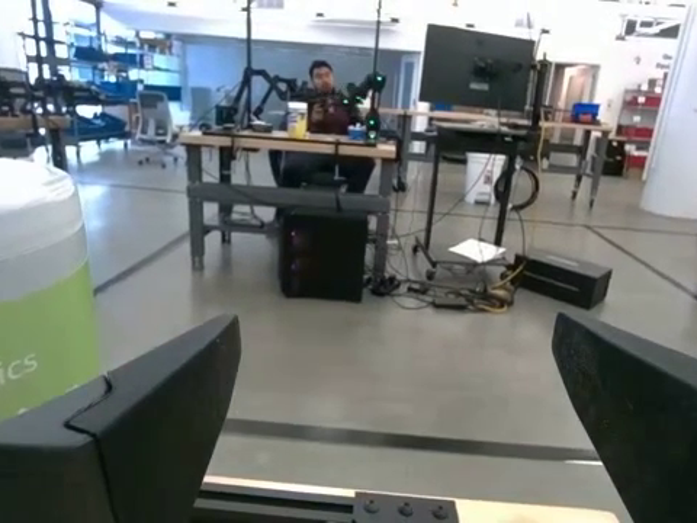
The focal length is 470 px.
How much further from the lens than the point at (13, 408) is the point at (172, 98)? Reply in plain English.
It's 16.2 feet farther away.

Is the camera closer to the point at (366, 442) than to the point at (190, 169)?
Yes

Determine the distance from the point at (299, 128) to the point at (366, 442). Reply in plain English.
5.9 feet

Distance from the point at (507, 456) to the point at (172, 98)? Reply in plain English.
The distance is about 16.0 feet.

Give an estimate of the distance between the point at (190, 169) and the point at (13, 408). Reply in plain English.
They're about 9.3 feet apart.

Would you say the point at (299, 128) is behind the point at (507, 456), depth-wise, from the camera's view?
Yes

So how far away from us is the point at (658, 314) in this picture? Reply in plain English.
Roughly 8.9 feet from the viewpoint.

